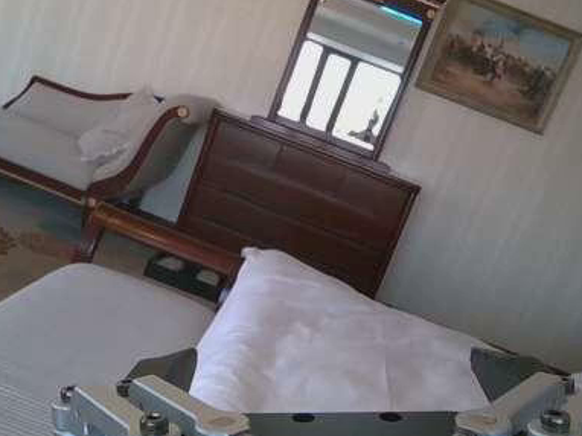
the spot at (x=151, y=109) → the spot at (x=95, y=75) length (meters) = 0.62
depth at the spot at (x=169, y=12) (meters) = 3.55
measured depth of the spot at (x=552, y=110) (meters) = 3.47
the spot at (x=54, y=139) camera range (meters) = 3.28
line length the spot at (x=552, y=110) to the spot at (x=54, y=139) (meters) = 2.82
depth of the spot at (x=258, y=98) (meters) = 3.59
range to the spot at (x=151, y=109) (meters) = 3.28
